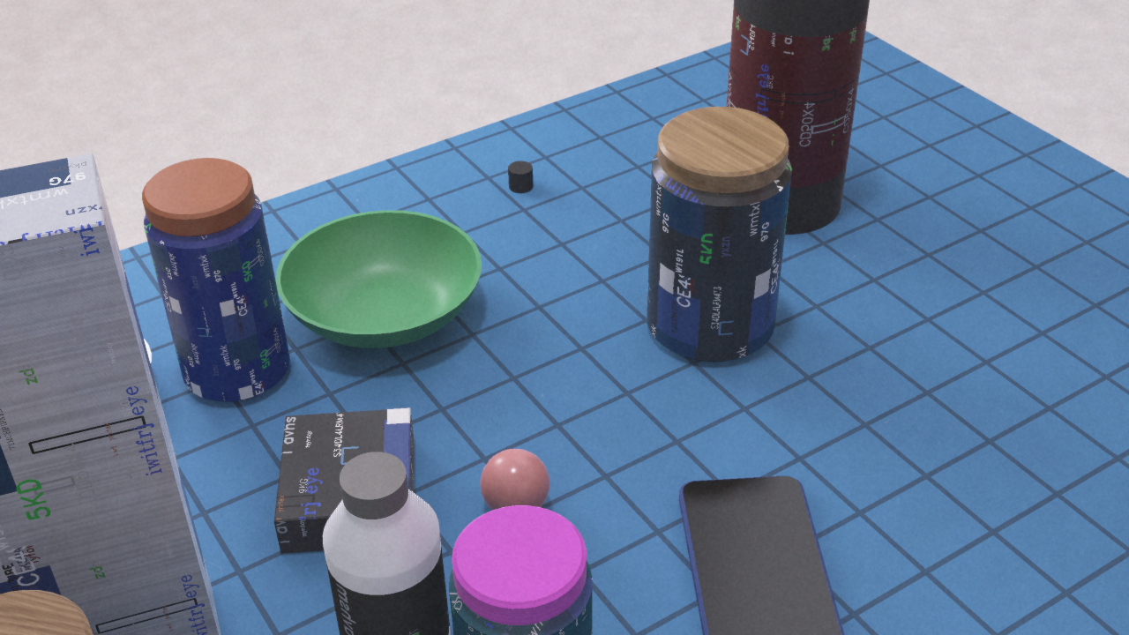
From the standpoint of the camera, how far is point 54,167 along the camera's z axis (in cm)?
54.4

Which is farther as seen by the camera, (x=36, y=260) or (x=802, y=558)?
(x=802, y=558)

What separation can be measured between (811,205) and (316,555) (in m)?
0.428

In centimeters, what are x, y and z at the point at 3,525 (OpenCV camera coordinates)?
(-24.0, 8.9, 58.4)

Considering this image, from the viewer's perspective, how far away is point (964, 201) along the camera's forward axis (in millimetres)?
994

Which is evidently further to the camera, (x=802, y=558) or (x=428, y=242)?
(x=428, y=242)

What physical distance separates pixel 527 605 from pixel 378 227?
416 millimetres

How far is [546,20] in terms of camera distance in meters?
3.022

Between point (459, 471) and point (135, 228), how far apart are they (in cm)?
179.7

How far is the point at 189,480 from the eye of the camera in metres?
0.786

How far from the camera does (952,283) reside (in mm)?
919

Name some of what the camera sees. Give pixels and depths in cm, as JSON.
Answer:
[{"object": "jar", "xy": [216, 278], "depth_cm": 77.1}]

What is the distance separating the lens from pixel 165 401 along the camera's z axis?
0.838 metres

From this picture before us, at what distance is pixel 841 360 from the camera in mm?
860

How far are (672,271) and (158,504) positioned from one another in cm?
34.6

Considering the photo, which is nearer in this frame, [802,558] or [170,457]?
[170,457]

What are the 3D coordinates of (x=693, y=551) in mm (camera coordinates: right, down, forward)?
(69, 125, 729)

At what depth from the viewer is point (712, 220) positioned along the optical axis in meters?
0.785
